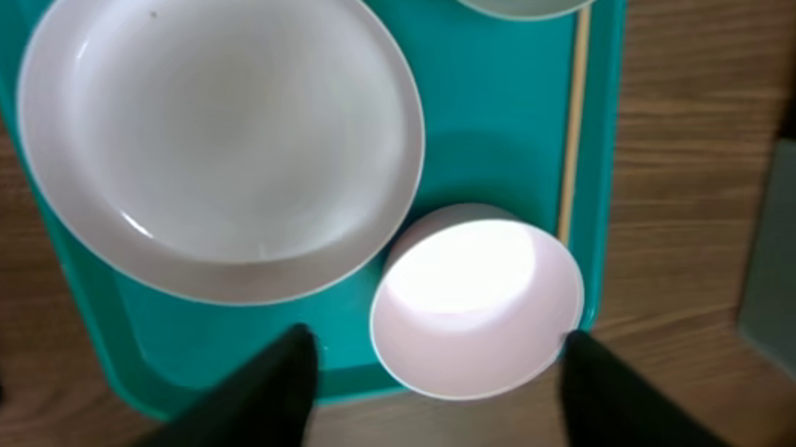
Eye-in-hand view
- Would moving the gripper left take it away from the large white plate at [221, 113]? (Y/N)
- N.
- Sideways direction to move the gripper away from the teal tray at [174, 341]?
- Right.
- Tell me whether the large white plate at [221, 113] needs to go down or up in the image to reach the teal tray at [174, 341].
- Down.
